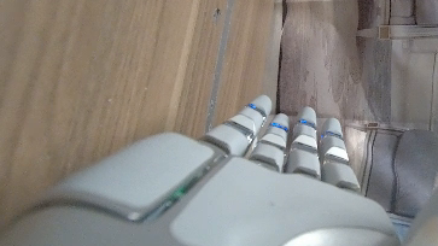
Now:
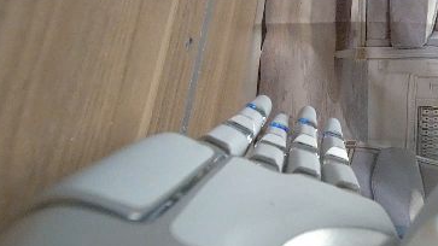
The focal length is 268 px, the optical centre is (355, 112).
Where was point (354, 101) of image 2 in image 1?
[376, 82]
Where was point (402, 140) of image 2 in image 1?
[426, 122]
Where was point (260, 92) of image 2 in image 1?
[280, 72]
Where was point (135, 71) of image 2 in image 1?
[167, 37]
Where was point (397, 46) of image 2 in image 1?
[423, 24]
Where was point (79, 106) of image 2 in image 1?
[115, 67]
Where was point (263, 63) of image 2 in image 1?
[284, 43]
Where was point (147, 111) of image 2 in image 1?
[179, 80]
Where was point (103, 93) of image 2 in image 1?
[137, 56]
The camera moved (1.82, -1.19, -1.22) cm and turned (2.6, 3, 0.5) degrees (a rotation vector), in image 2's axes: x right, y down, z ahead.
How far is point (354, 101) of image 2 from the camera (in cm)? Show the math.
In image 1: (376, 82)
Lens distortion: small
Without the rotation = (376, 82) rotated by (-2.6, -3, -0.5) degrees = (362, 94)
Parallax in x = 362 - 354 = 8 px, too small to triangulate
Depth by eye ≈ 58.8 cm
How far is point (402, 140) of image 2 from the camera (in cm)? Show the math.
In image 1: (426, 122)
Lens distortion: small
Without the rotation = (426, 122) rotated by (-2.6, -3, -0.5) degrees = (411, 133)
Parallax in x = 411 - 402 = 9 px, too small to triangulate
Depth by eye ≈ 57.4 cm
